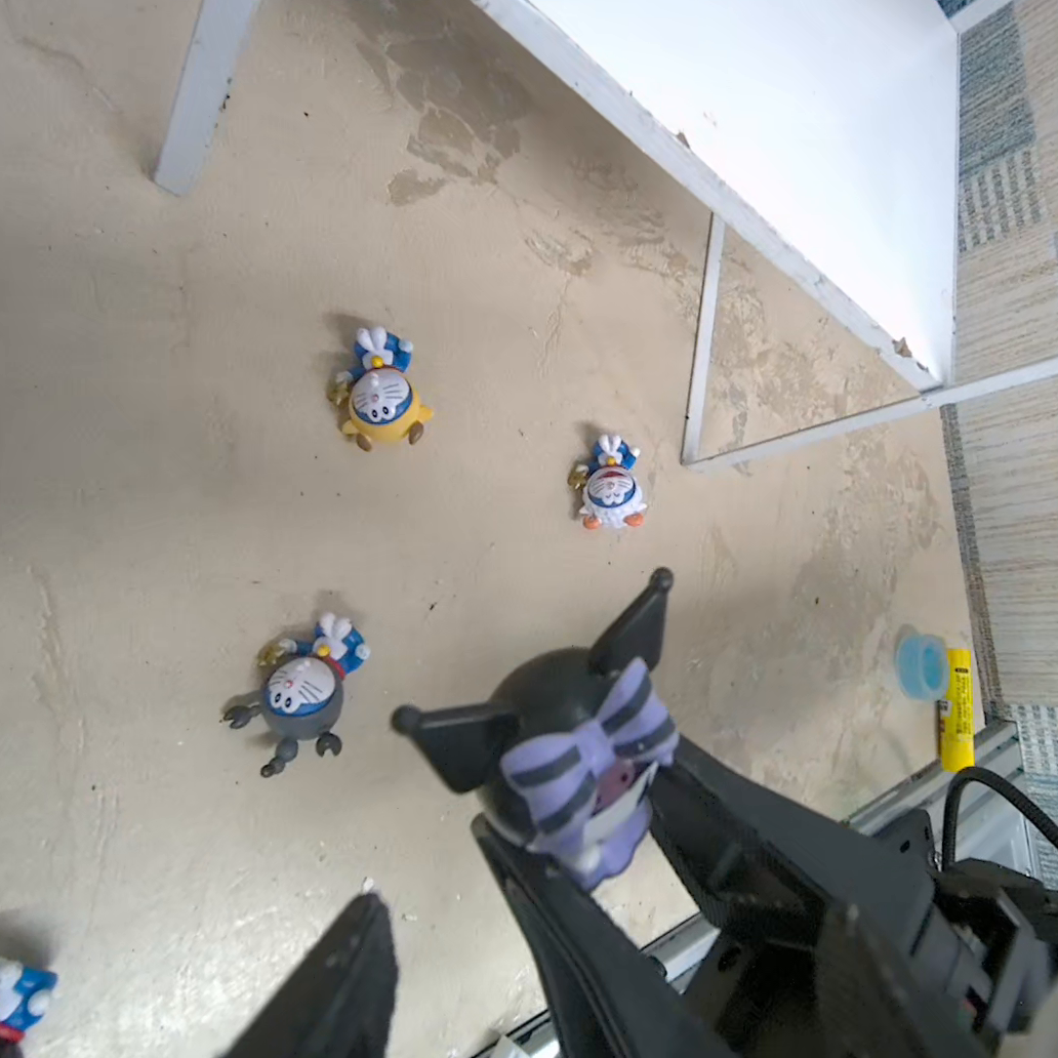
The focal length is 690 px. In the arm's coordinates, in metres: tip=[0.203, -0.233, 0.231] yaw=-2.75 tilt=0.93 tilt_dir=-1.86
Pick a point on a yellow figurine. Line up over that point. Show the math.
Yellow figurine: pixel (377, 402)
Spot straight below the gripper: (237, 795)
Offset right in the image: about 0.031 m
Offset up in the image: about 0.143 m
Image right, in the arm's axes = (cos(yaw), sin(yaw)) = (cos(-2.75), sin(-2.75)) = (-0.924, -0.382)
Image up, in the arm's axes = (-sin(yaw), cos(yaw)) = (0.382, -0.924)
Move = offset right * image right + offset up * image up = 0.031 * (-0.924, -0.382) + 0.143 * (0.382, -0.924) = (0.026, -0.144) m
Goal = tip + move = (0.203, -0.233) + (0.026, -0.144) = (0.229, -0.377) m
Length of the move = sqrt(0.026^2 + (-0.144)^2) = 0.146 m
Lined up already (within 0.02 m)? 0.146 >= 0.02, so no
